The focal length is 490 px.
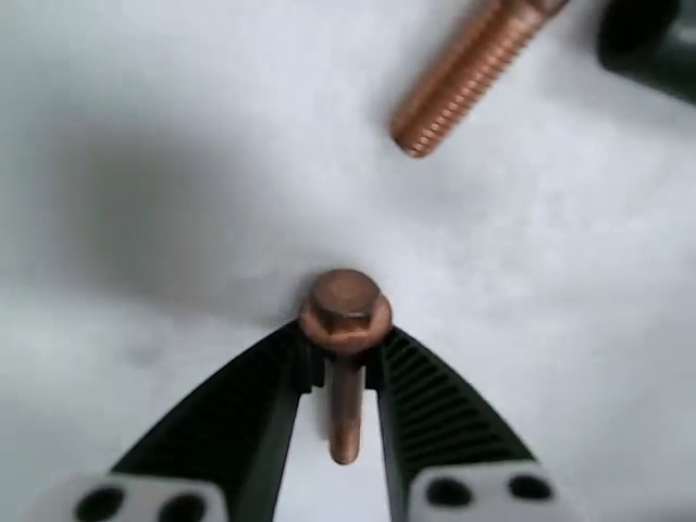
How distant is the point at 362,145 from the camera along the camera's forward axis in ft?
0.324

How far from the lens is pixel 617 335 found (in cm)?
12.9

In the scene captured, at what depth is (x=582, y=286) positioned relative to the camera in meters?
0.120

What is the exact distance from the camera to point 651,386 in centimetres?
14.1

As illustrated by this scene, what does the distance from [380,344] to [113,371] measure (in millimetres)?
78

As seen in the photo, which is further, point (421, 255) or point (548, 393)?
point (548, 393)

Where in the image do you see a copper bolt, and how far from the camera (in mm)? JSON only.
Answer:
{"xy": [345, 310], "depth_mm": 108}

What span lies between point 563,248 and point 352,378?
0.059 meters

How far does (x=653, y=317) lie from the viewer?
0.125 metres

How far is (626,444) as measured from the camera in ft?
0.518

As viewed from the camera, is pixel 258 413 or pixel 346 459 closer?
pixel 258 413

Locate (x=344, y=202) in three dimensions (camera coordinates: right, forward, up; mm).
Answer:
(-1, 107, 13)

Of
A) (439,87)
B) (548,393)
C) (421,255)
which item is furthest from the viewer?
(548,393)

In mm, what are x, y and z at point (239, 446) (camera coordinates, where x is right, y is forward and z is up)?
(-19, 88, -33)

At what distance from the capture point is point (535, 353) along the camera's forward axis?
0.439 feet

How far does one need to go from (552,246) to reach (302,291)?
0.196ft

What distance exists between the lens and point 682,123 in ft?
0.314

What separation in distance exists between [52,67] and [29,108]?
10 mm
